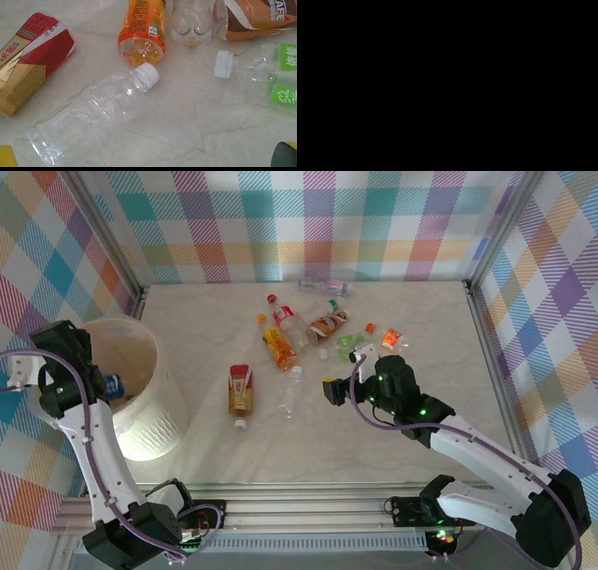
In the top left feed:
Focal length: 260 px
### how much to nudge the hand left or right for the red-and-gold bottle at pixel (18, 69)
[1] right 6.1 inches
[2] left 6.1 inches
2

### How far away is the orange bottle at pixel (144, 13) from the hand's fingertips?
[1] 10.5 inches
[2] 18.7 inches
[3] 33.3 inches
1

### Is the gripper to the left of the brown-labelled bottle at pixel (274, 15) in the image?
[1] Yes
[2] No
1

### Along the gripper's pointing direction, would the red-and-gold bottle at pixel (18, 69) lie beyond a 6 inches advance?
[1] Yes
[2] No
1

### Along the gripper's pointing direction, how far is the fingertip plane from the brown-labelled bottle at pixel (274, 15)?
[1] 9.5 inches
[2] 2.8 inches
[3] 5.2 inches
1

